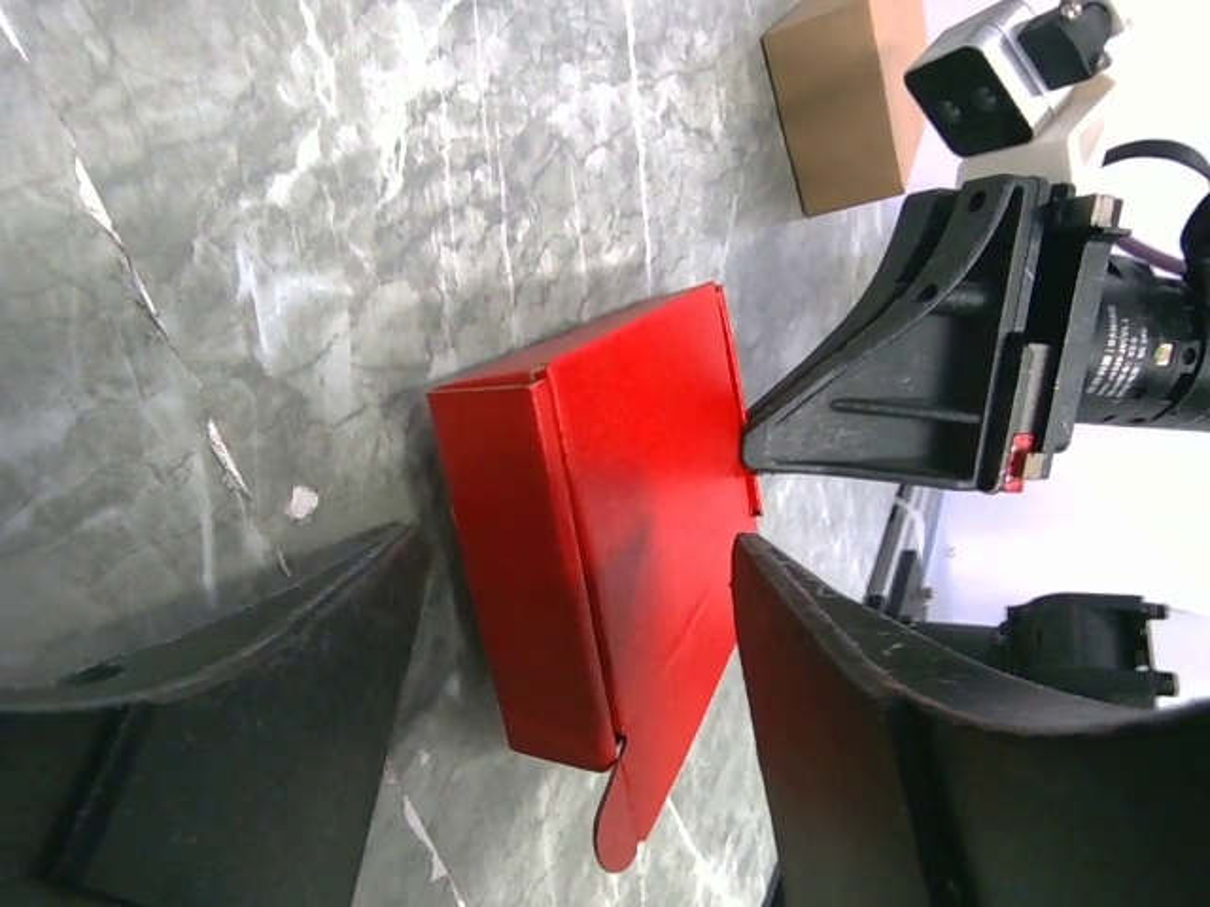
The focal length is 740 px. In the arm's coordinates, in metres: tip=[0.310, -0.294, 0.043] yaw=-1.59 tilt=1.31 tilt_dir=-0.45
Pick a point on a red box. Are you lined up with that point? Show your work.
Red box: pixel (602, 492)
Spot straight below the gripper: (573, 546)
Offset right in the picture: about 0.003 m
Offset up in the picture: about 0.011 m
Picture right, in the arm's axes = (cos(yaw), sin(yaw)) = (cos(-1.59), sin(-1.59)) = (-0.019, -1.000)
Picture up, in the arm's axes = (-sin(yaw), cos(yaw)) = (1.000, -0.019)
Move = offset right * picture right + offset up * picture up = 0.003 * (-0.019, -1.000) + 0.011 * (1.000, -0.019) = (0.011, -0.003) m
New position = tip + move = (0.310, -0.294) + (0.011, -0.003) = (0.321, -0.297) m
Distance to move = sqrt(0.011^2 + (-0.003)^2) = 0.011 m
Lined up (within 0.02 m)? 0.011 < 0.02, so yes
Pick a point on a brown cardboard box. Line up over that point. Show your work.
Brown cardboard box: pixel (838, 55)
Spot straight below the gripper: (573, 546)
Offset right in the picture: about 0.188 m
Offset up in the picture: about 0.241 m
Picture right, in the arm's axes = (cos(yaw), sin(yaw)) = (cos(-1.59), sin(-1.59)) = (-0.019, -1.000)
Picture up, in the arm's axes = (-sin(yaw), cos(yaw)) = (1.000, -0.019)
Move = offset right * picture right + offset up * picture up = 0.188 * (-0.019, -1.000) + 0.241 * (1.000, -0.019) = (0.237, -0.193) m
New position = tip + move = (0.310, -0.294) + (0.237, -0.193) = (0.547, -0.487) m
Distance to move = sqrt(0.237^2 + (-0.193)^2) = 0.306 m
Lined up to begin with (within 0.02 m)? 0.306 >= 0.02, so no
